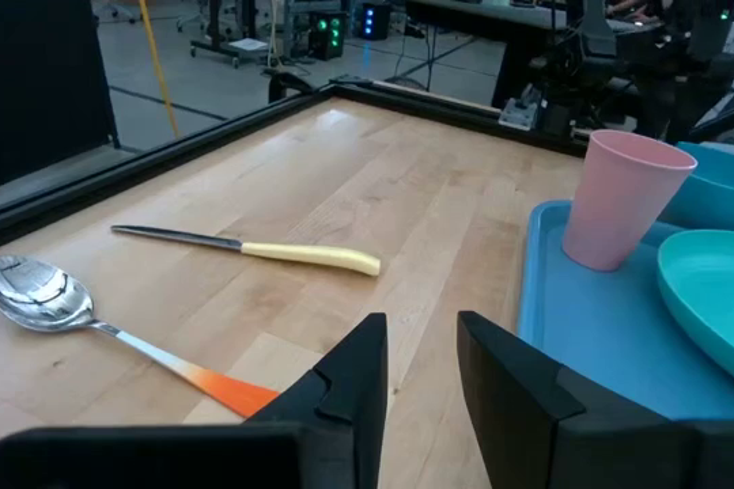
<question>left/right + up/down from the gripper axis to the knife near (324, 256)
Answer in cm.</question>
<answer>Left 5.2 cm and down 6.7 cm.</answer>
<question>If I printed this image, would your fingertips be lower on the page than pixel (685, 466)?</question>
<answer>No.</answer>
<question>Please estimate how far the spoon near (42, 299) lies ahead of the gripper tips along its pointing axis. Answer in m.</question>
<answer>0.130 m.</answer>
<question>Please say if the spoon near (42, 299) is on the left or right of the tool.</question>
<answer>Left.</answer>
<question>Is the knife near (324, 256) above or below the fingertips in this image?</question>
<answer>Above.</answer>
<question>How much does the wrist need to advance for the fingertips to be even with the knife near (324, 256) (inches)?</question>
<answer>8.8 in.</answer>
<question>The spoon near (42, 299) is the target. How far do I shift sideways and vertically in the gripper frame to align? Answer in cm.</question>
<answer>Left 20.5 cm and down 5.9 cm.</answer>
